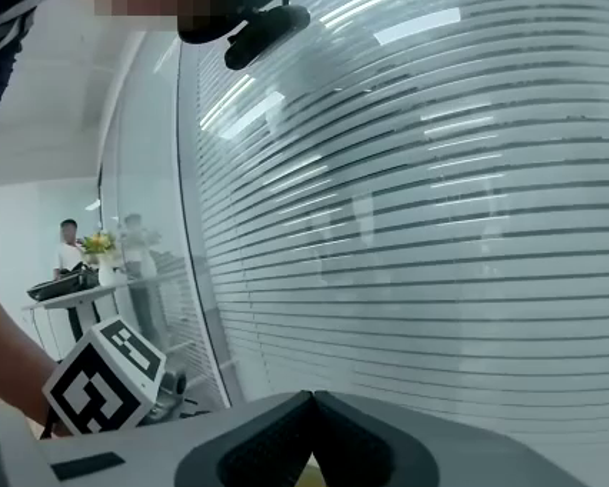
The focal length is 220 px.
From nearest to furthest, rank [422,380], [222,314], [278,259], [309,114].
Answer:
1. [422,380]
2. [309,114]
3. [278,259]
4. [222,314]

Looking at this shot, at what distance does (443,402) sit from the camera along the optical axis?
0.20 meters

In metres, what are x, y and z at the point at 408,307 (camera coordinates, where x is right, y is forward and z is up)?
(0.119, 0.223, -0.072)

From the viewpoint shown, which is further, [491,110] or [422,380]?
[422,380]

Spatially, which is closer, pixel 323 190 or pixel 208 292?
pixel 323 190

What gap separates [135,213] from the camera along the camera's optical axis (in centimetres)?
73.2

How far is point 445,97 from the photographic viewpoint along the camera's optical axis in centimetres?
17.9

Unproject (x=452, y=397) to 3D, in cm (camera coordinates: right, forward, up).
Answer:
(18.2, 18.8, -18.5)

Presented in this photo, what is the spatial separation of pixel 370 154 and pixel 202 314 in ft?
1.62

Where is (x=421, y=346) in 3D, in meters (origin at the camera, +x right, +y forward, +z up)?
(0.138, 0.215, -0.119)

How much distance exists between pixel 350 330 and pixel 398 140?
0.794ft

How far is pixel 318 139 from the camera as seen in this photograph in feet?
0.91

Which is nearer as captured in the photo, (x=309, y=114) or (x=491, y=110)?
(x=491, y=110)

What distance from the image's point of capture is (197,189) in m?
0.48

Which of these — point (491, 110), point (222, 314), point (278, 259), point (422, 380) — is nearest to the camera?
point (491, 110)

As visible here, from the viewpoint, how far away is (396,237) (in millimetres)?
227

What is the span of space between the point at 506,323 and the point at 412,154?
202mm

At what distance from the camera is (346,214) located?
26.3 cm

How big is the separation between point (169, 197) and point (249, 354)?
466 mm

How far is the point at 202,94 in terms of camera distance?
44.2 centimetres

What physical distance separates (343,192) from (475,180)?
0.475 ft

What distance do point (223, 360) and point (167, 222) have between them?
1.356ft

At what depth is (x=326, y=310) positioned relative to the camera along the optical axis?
29.6 cm
